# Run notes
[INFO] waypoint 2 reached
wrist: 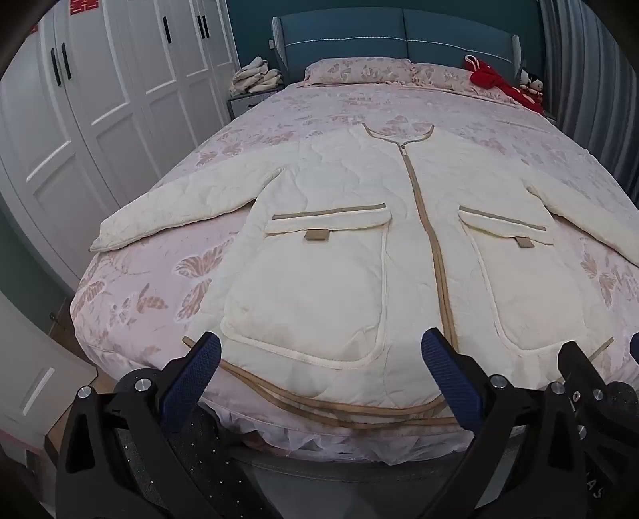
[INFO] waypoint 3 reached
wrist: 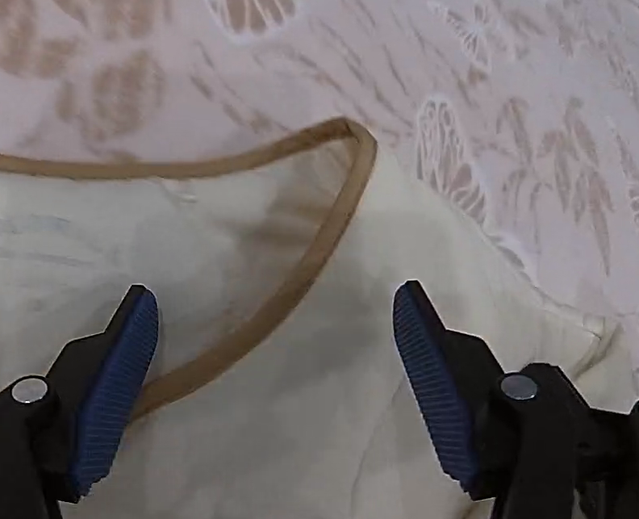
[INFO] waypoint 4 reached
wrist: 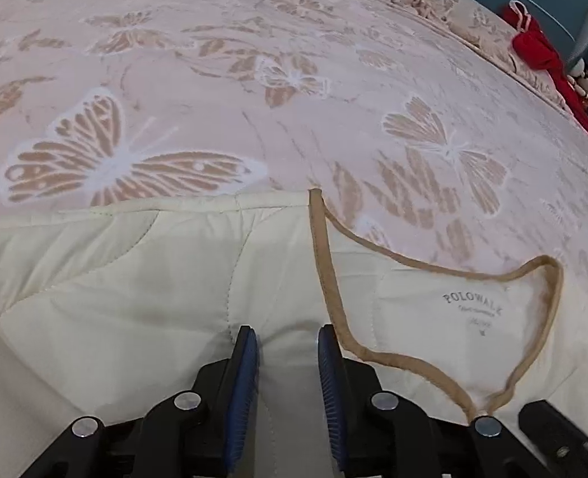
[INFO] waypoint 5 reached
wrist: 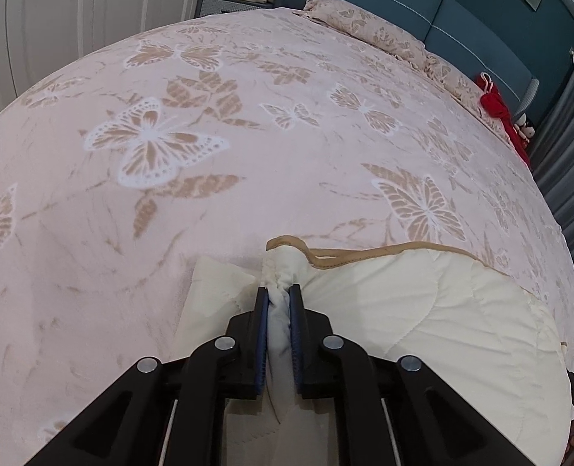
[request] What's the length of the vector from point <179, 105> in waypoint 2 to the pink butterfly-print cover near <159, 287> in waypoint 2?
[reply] The pink butterfly-print cover near <159, 287> in waypoint 2 lies at a distance from point <179, 105> in waypoint 2 of about 1.471 meters.
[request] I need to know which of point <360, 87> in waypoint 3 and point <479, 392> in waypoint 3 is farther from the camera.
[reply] As for point <360, 87> in waypoint 3 and point <479, 392> in waypoint 3, the farther away is point <360, 87> in waypoint 3.
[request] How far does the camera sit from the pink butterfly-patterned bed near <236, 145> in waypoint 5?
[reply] The depth of the pink butterfly-patterned bed near <236, 145> in waypoint 5 is 0.199 meters.
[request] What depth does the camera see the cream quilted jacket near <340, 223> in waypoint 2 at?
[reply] The cream quilted jacket near <340, 223> in waypoint 2 lies at roughly 0.297 meters from the camera.
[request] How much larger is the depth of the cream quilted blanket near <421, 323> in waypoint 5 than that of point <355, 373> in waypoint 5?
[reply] Relative to point <355, 373> in waypoint 5, the cream quilted blanket near <421, 323> in waypoint 5 is further back by 0.079 meters.
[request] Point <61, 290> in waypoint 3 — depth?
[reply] In camera coordinates, point <61, 290> in waypoint 3 has a depth of 0.121 meters.
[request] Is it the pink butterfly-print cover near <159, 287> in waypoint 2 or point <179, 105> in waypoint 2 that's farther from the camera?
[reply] Of the pink butterfly-print cover near <159, 287> in waypoint 2 and point <179, 105> in waypoint 2, the one with the larger depth is point <179, 105> in waypoint 2.
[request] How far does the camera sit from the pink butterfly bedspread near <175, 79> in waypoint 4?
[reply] Judging by eye, the pink butterfly bedspread near <175, 79> in waypoint 4 is 0.215 meters from the camera.
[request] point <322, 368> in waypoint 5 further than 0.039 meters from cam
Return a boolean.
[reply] True
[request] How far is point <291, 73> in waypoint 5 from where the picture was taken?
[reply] The distance between the lens and point <291, 73> in waypoint 5 is 0.335 meters.
